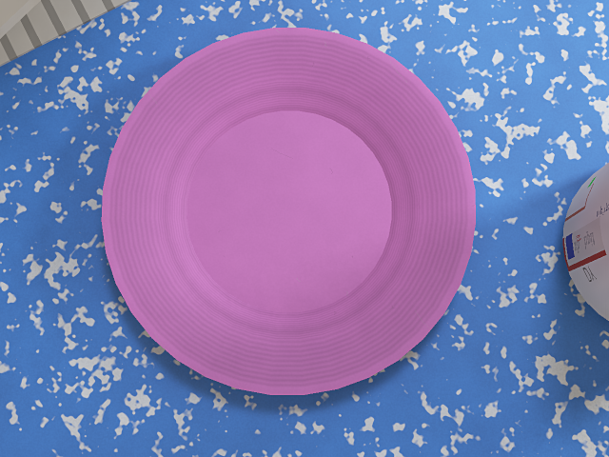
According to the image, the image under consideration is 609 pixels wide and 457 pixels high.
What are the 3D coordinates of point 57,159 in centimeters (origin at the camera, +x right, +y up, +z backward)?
(-11.1, 3.1, -40.9)

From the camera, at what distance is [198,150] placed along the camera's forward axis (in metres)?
0.403

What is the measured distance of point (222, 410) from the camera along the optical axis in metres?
0.389

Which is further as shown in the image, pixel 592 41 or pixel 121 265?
pixel 592 41

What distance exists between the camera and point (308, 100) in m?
0.405

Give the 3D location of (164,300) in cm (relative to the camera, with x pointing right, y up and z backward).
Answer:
(-6.0, -3.0, -38.5)

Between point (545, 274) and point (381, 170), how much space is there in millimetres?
85

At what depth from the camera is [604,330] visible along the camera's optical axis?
39.3cm

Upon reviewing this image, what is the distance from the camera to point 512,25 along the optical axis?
1.366ft

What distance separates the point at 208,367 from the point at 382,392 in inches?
2.95

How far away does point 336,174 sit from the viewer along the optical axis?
0.402 meters

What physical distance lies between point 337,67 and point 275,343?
0.407ft

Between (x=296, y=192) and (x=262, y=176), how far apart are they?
1.7cm

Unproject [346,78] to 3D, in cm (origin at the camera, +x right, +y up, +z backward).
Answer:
(1.9, 6.6, -40.1)

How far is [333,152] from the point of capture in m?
0.403

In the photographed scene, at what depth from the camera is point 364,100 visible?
40.1cm

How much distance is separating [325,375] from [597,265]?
117 mm

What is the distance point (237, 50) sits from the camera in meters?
0.402

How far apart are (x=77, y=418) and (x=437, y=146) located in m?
0.194
